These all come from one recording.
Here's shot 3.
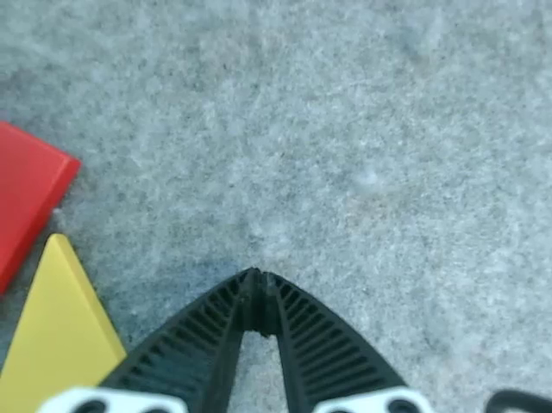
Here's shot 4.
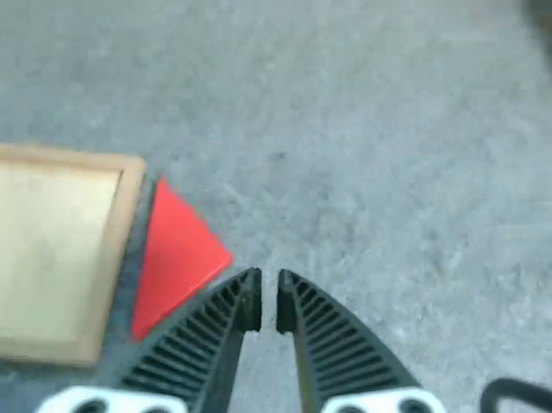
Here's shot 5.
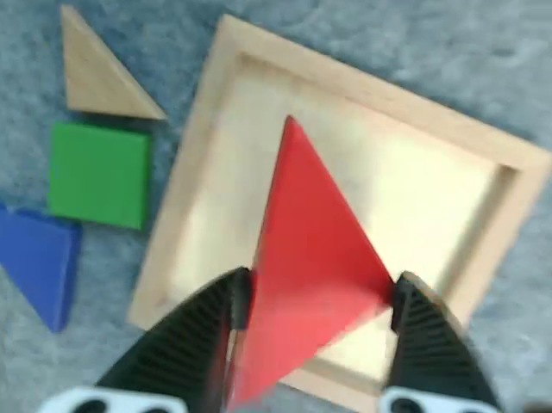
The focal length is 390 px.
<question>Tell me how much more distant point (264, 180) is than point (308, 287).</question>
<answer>34 mm</answer>
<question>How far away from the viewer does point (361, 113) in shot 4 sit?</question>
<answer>283 mm</answer>
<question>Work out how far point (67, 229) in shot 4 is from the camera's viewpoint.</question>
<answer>222 mm</answer>
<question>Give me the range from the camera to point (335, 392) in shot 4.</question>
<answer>80 mm</answer>
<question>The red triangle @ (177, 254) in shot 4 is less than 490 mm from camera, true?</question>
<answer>yes</answer>
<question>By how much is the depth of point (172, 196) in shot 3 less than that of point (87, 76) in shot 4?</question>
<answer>131 mm</answer>
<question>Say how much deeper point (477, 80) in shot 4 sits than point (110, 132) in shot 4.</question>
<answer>55 mm</answer>
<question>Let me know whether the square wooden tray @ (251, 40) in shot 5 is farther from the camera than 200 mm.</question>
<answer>no</answer>
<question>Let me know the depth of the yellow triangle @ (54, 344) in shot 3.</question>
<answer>122 mm</answer>
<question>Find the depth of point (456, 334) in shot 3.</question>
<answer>132 mm</answer>
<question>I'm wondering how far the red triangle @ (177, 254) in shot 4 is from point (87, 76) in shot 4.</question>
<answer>148 mm</answer>
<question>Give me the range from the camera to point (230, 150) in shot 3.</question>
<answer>141 mm</answer>
